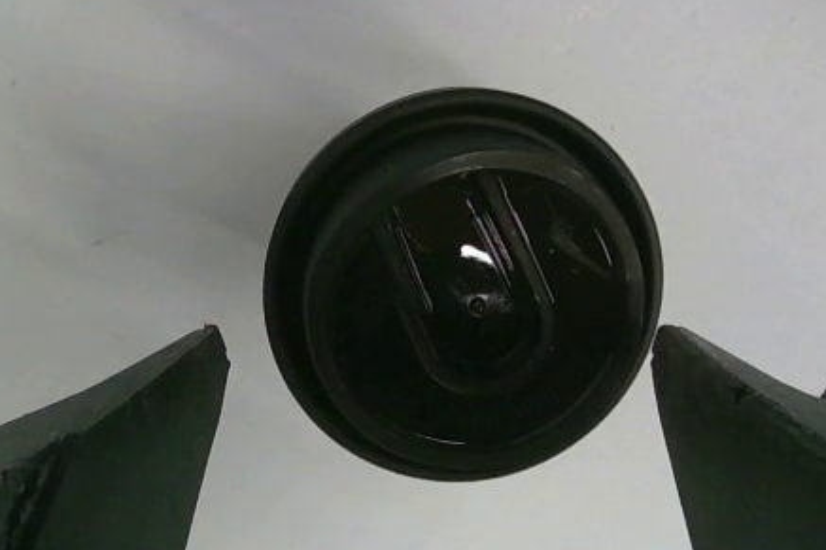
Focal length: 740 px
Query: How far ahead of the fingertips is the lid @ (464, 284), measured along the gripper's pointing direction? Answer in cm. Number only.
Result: 0.9
